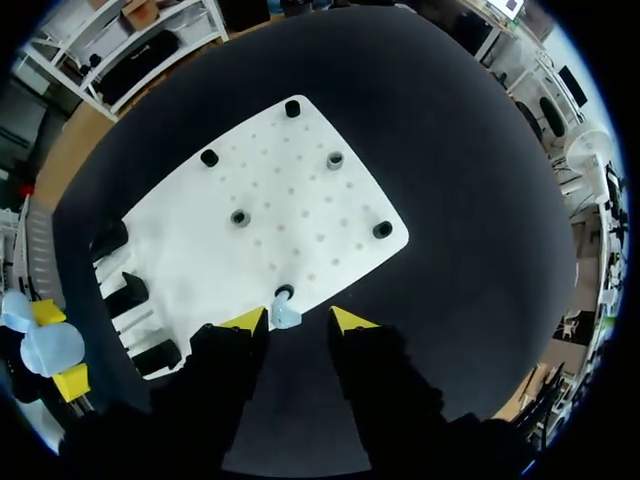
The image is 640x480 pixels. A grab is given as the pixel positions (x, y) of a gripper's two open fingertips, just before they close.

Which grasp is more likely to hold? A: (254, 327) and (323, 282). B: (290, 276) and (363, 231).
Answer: A

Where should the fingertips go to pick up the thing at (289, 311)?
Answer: [[265, 318], [307, 290]]

